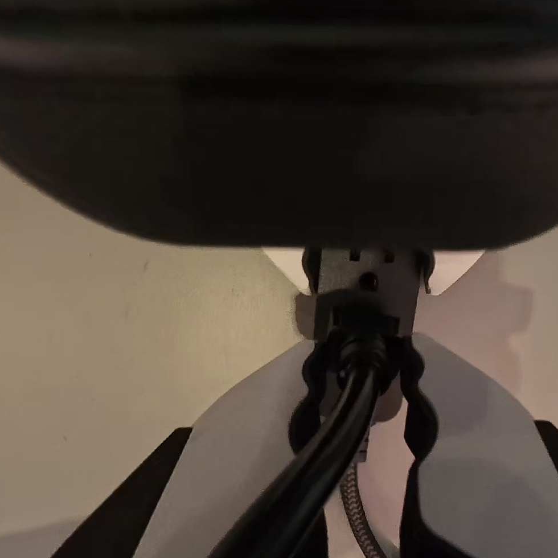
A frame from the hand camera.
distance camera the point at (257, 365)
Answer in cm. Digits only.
20.5
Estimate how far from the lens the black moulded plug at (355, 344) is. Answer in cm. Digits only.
12.4
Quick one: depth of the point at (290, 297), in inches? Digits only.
7.9
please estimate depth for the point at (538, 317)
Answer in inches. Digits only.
7.3
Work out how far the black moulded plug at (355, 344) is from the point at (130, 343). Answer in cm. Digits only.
12.1
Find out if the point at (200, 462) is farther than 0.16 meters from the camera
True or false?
False
